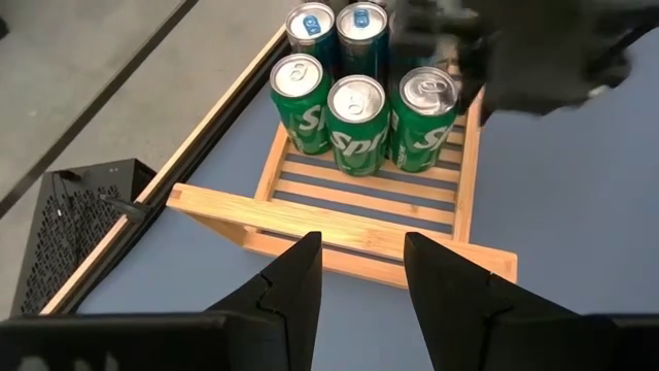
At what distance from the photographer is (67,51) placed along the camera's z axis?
1.865 metres

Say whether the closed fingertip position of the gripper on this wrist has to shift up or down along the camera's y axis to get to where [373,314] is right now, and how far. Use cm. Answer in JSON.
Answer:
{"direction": "down", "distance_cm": 11.9}

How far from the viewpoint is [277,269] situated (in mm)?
77

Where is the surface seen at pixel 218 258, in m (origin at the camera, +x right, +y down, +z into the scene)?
(-0.138, 0.085, 0.405)

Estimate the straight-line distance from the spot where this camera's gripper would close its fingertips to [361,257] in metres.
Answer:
0.272

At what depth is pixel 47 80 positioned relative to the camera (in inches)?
70.52

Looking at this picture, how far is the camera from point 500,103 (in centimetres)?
22.3

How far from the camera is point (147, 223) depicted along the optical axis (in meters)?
0.425

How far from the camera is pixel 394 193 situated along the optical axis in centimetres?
41.1

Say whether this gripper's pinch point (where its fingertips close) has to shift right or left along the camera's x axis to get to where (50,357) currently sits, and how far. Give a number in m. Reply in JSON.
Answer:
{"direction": "left", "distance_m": 0.041}

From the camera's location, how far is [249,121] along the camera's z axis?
0.480 metres

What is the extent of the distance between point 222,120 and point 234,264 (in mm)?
203

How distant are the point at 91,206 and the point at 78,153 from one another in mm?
1050

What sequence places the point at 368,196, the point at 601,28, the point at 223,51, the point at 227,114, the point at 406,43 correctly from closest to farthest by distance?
the point at 601,28 < the point at 406,43 < the point at 368,196 < the point at 227,114 < the point at 223,51

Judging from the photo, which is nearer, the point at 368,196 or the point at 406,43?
the point at 406,43

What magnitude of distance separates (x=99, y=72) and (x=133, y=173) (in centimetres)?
137.4

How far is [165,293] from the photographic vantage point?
39.5 cm

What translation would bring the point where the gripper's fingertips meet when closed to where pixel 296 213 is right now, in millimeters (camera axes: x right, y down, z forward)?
(-37, 0, 132)

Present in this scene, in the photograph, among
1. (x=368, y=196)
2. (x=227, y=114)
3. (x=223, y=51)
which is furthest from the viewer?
(x=223, y=51)

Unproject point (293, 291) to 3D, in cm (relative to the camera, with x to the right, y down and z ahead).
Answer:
(-0.8, 2.0, 6.6)

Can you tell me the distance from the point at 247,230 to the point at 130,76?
1.765 m

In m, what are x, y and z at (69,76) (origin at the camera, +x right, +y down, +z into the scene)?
(-1.427, -0.603, 1.787)

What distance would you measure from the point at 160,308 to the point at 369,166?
0.297m

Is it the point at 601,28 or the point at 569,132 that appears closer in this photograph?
the point at 601,28

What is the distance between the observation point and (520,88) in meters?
0.211

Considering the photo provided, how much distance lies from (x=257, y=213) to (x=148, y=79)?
181.1 cm

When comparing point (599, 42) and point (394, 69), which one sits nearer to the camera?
point (599, 42)
